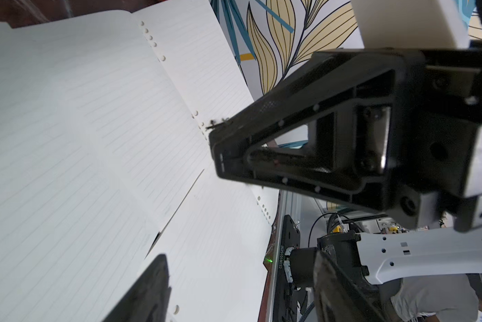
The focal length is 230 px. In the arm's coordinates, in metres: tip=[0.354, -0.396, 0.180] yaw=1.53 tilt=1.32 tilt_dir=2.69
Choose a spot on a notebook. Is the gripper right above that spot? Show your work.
Notebook: at (61, 160)
Where the gripper would land: (57, 282)
Gap right in the image ≈ -0.031 m
Gap up in the image ≈ 0.078 m
Image right, in the arm's axes = (cos(yaw), sin(yaw)) = (cos(1.53), sin(1.53)) = (0.041, 0.999)
Image up, in the arm's axes = (-sin(yaw), cos(yaw)) = (-0.999, 0.041)
Move = gap right × image right + gap up × image up = -0.031 × (0.041, 0.999) + 0.078 × (-0.999, 0.041) = (-0.079, -0.028) m
Target = tip + move = (0.354, -0.396) + (-0.079, -0.028) = (0.275, -0.424) m
Length of the move = √((-0.079)² + (-0.028)²) = 0.084 m
Lined up (within 0.02 m)? 0.084 ≥ 0.02, so no
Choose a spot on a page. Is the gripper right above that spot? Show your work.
Page: at (33, 232)
Where the gripper would land: (57, 282)
Gap right in the image ≈ -0.027 m
Gap up in the image ≈ 0.027 m
Image right, in the arm's axes = (cos(yaw), sin(yaw)) = (cos(1.53), sin(1.53)) = (0.041, 0.999)
Image up, in the arm's axes = (-sin(yaw), cos(yaw)) = (-0.999, 0.041)
Move = gap right × image right + gap up × image up = -0.027 × (0.041, 0.999) + 0.027 × (-0.999, 0.041) = (-0.028, -0.026) m
Target = tip + move = (0.354, -0.396) + (-0.028, -0.026) = (0.326, -0.422) m
Length of the move = √((-0.028)² + (-0.026)²) = 0.038 m
Lined up (within 0.02 m)? 0.038 ≥ 0.02, so no
